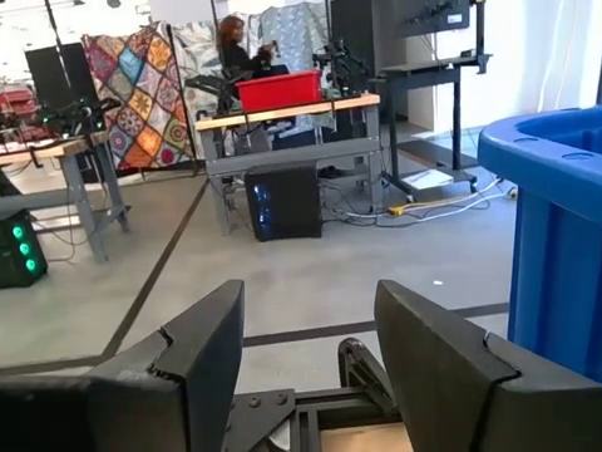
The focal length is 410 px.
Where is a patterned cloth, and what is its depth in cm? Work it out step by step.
Position in the image: (133, 62)
Endpoints: (125, 36), (160, 166)
Apparent size = sqrt((160 - 125)^2 + (166 - 36)^2) = 135 px
Real size ≈ 150.6 cm
Distance = focal length * real size / apparent size = 410 * 150.6 / 135 = 457.4 cm
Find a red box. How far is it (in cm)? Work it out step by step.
Position in the image: (289, 89)
Endpoints: (239, 98), (318, 85)
Apparent size = sqrt((318 - 239)^2 + (98 - 85)^2) = 80 px
Real size ≈ 52.7 cm
Distance = focal length * real size / apparent size = 410 * 52.7 / 80 = 270.1 cm
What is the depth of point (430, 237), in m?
2.49
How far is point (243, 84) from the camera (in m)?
2.65
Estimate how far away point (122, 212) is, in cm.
338.8
